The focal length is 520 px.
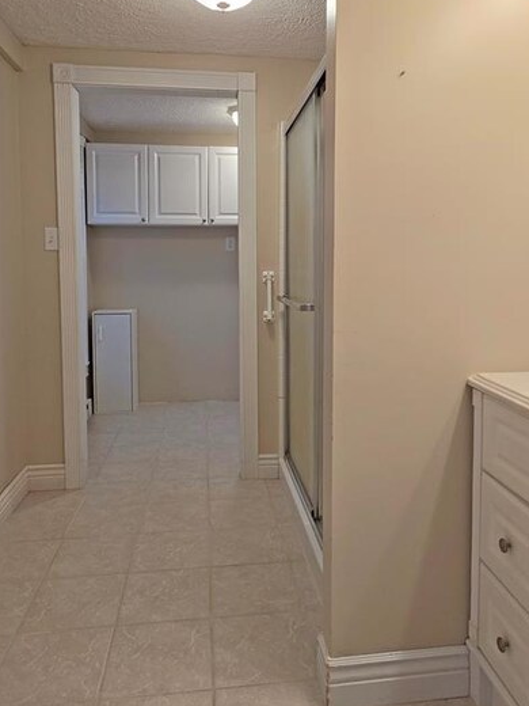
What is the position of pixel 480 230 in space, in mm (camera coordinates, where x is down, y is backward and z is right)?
(-319, -1288, 554)

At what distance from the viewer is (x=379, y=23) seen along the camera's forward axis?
3.83 feet

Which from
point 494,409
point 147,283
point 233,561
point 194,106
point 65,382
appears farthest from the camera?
point 147,283

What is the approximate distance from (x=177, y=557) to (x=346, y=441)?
1.14m

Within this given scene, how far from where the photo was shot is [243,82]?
2.49 metres

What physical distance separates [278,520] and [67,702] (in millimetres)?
1117

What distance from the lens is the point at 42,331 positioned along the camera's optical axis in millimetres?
2624

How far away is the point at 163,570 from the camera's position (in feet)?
6.79

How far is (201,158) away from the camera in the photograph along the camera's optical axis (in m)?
3.74

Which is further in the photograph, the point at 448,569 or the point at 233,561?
the point at 233,561

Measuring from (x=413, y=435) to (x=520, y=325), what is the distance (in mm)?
402

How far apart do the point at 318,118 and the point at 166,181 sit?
84.6 inches

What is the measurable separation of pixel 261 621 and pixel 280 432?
44.8 inches

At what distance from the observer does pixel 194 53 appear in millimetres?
2460

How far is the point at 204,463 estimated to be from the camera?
3.09m

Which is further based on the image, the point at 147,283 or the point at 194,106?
the point at 147,283

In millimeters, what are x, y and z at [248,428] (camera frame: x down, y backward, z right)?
(387, -2825, -83)

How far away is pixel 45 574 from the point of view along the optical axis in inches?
81.0

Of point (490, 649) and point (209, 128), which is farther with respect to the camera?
point (209, 128)

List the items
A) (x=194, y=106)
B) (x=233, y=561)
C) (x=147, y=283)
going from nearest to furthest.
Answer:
1. (x=233, y=561)
2. (x=194, y=106)
3. (x=147, y=283)

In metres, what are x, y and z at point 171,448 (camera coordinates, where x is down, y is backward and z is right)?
(0.58, -3.33, -0.58)

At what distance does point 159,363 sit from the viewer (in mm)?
4277

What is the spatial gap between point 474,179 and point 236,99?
1773 mm
